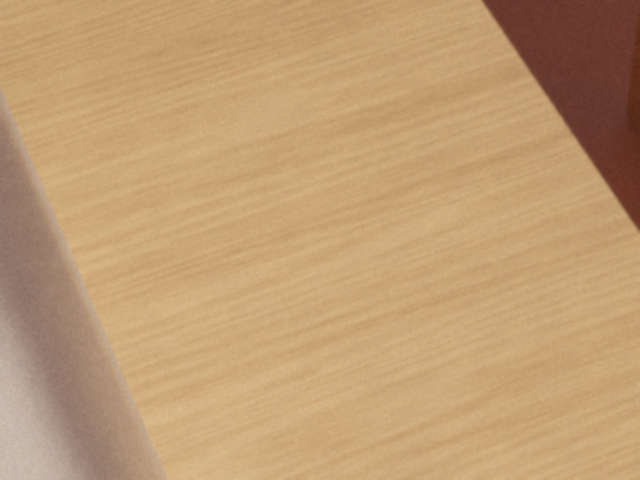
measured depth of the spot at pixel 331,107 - 48 inches
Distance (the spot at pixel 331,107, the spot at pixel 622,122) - 40 inches
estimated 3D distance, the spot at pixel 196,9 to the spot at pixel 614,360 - 13 inches
